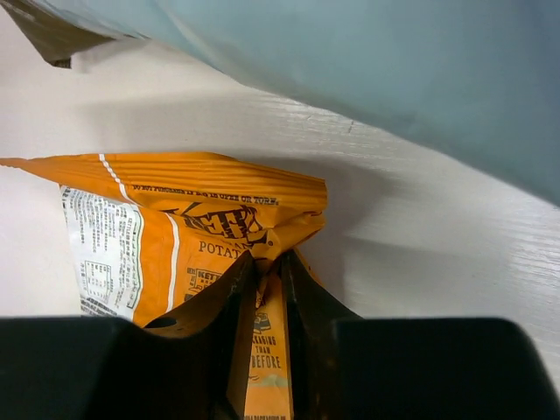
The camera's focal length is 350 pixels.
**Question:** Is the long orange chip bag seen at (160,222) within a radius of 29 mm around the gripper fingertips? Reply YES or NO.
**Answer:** NO.

